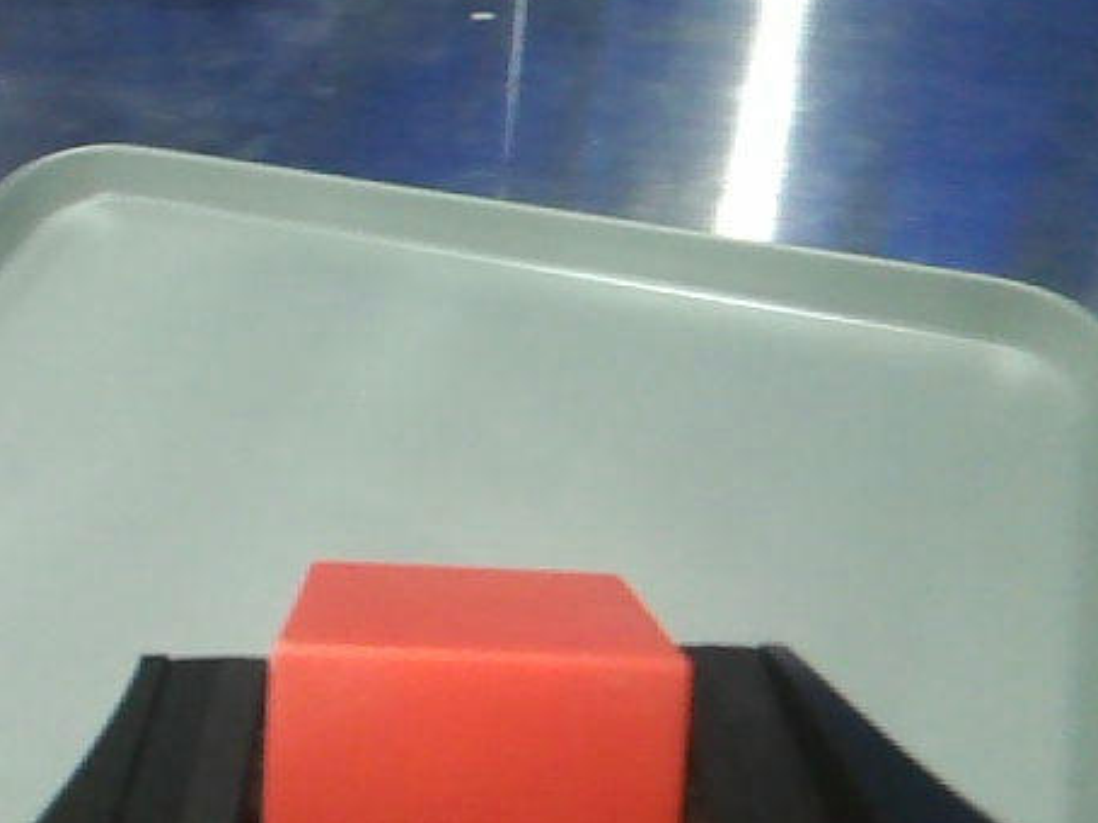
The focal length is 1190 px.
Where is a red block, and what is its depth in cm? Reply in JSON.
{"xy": [475, 749], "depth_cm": 9.3}
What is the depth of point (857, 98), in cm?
40.9
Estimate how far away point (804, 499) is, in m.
0.297
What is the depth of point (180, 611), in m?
0.295
